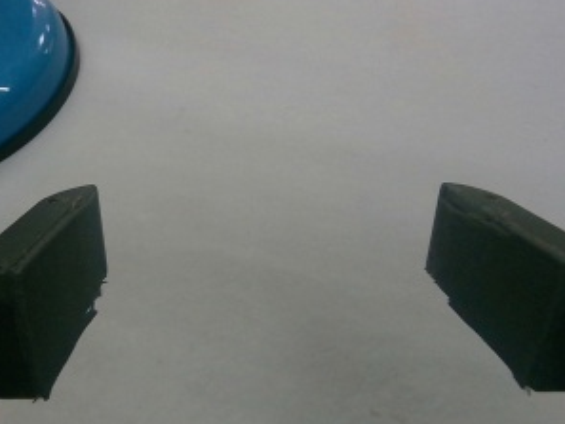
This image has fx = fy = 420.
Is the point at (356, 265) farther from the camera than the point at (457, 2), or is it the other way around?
point at (457, 2)
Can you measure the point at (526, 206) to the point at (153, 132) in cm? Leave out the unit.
15.8
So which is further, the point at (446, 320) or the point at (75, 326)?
point at (446, 320)
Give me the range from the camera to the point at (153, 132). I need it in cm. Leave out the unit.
18.5
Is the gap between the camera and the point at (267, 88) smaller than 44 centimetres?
yep
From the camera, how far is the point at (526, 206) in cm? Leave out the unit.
17.1
